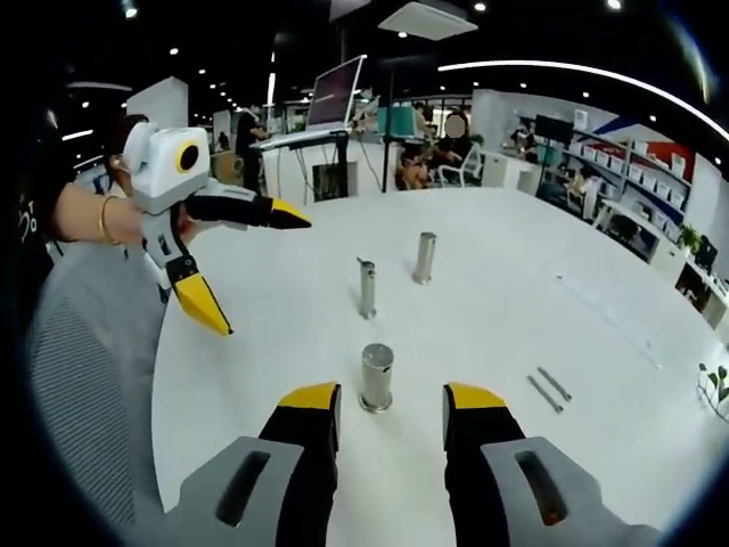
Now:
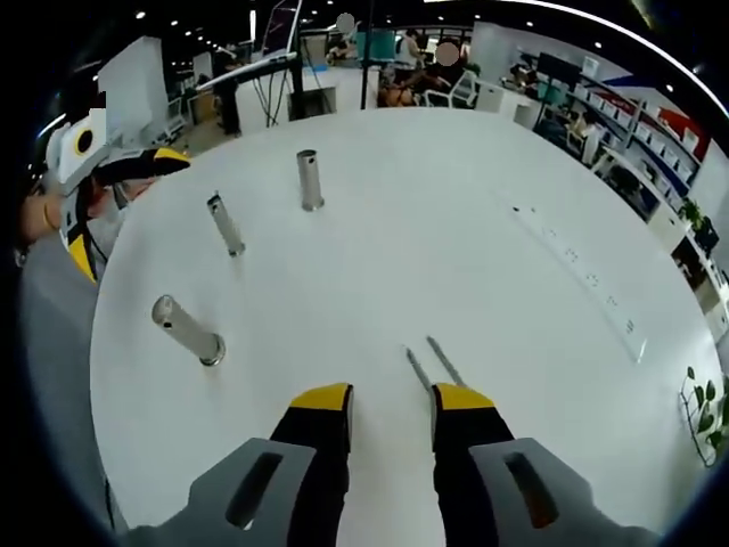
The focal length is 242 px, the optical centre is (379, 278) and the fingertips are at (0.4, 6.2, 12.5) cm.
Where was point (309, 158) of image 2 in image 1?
[432, 240]
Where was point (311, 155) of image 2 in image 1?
[433, 237]
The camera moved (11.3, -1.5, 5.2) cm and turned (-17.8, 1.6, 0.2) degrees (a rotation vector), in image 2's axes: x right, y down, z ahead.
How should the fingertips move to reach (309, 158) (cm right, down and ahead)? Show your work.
In image 1: (432, 240)
Lens distortion: too large to triangulate
Depth ≈ 19.7 cm
Right of the camera ≈ -6.5 cm
Down from the camera ≈ -11.0 cm
From the fingertips = (right, down, depth) - fingertips = (-6.5, -11.0, 19.7) - (0.4, 6.2, 12.5) = (-6.9, -17.2, 7.2) cm
Between the fingers? no
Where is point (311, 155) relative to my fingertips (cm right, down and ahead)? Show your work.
In image 1: (433, 237)
Lens distortion: too large to triangulate
Depth ≈ 19.7 cm
Right of the camera ≈ -6.3 cm
Down from the camera ≈ -11.4 cm
From the fingertips = (right, down, depth) - fingertips = (-6.3, -11.4, 19.7) - (0.4, 6.2, 12.5) = (-6.7, -17.6, 7.2) cm
Between the fingers? no
